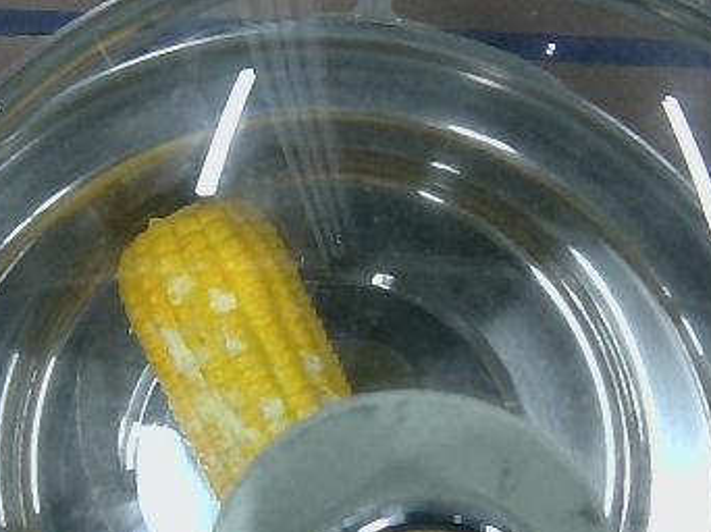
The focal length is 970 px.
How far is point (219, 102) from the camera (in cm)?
21.3
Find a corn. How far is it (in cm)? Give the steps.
Pixel: (227, 329)
Endpoints: (158, 375), (310, 302)
Size in the image = sqrt((310 - 158)^2 + (375 - 302)^2) = 169 px
Actual size ≈ 4.6 cm
Depth = focal length * actual size / size in the image = 970 * 4.6 / 169 = 26.4 cm
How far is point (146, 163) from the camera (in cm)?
22.0
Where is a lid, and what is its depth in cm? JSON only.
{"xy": [560, 196], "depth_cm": 23.9}
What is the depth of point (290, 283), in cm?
26.7
